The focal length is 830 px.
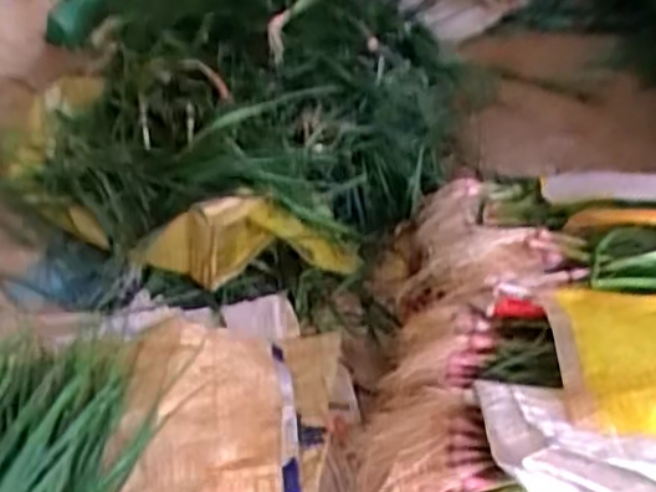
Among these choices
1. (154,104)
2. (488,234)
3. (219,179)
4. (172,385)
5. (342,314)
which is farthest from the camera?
(154,104)

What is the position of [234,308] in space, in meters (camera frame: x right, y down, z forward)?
(-0.138, 0.092, 1.220)

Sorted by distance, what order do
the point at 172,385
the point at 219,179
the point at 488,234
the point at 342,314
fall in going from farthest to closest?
the point at 219,179
the point at 342,314
the point at 488,234
the point at 172,385

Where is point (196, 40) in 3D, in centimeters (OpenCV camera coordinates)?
(-23.3, -36.5, 147.7)

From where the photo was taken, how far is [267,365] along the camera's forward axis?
1.051 meters

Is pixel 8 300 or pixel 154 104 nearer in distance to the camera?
pixel 8 300

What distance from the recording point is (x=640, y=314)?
2.866 feet

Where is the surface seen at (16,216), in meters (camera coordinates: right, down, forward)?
(-0.586, -0.055, 1.566)

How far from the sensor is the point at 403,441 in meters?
0.840

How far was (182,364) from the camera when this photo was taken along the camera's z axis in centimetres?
102.7

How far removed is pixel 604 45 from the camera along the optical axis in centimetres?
207.0

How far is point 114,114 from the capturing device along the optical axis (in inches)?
62.97

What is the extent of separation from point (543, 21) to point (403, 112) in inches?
33.11

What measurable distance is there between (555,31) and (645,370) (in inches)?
62.00

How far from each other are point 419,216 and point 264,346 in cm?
44.9

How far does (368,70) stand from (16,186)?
2.419 feet

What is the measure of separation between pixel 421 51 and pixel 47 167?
0.763 metres

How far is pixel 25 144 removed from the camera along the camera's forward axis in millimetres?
1677

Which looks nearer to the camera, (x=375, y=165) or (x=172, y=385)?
(x=172, y=385)

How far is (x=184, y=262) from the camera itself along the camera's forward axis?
1.297 meters

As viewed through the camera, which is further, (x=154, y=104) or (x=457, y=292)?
(x=154, y=104)

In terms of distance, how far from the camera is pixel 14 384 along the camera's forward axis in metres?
0.976

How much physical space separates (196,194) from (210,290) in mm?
185
